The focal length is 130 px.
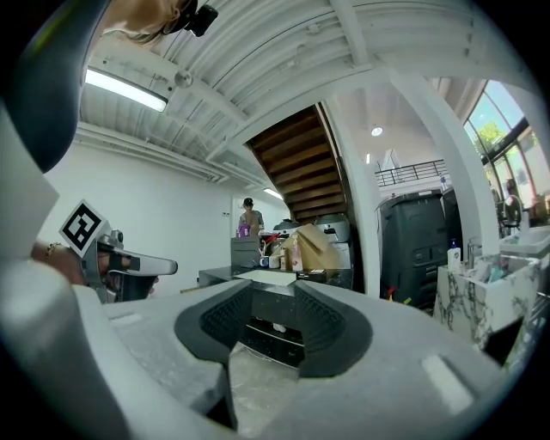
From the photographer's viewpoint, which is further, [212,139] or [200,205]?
[200,205]

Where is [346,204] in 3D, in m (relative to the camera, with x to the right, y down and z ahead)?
(1.511, -0.284, 2.498)

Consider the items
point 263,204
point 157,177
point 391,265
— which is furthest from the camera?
point 263,204

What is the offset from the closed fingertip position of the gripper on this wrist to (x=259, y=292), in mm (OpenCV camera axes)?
(-61, 284, 438)

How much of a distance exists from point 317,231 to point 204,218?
2350mm

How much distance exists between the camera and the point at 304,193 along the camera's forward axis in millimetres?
2638

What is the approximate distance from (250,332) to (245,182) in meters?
3.438

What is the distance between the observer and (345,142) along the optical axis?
3.391ft

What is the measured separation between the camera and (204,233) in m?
2.549

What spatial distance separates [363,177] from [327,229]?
958 mm

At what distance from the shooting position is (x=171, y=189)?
2.110 meters

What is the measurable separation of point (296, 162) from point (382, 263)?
1.890 m

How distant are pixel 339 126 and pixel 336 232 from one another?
1292 millimetres

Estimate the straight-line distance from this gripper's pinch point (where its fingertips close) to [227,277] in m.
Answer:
0.787

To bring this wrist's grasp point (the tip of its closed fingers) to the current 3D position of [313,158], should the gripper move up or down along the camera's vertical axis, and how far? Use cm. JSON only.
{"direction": "up", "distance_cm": 105.0}

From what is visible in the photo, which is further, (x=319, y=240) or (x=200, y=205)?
(x=200, y=205)

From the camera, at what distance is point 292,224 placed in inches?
80.08

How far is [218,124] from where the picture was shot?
5.534 feet

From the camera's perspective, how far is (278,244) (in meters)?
1.354

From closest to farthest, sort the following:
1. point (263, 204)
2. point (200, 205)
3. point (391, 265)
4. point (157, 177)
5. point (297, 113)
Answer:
1. point (391, 265)
2. point (297, 113)
3. point (157, 177)
4. point (200, 205)
5. point (263, 204)

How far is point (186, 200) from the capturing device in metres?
2.341

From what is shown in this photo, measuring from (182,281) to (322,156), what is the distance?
130.70 inches

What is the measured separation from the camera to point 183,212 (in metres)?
2.257

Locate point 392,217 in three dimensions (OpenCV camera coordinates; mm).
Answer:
(978, -6, 861)

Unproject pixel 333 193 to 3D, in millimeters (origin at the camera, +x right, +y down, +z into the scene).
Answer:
(1180, -490, 2416)

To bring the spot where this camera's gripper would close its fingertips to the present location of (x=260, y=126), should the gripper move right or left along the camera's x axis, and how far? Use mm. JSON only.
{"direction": "left", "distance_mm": 179}

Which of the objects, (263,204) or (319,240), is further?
(263,204)
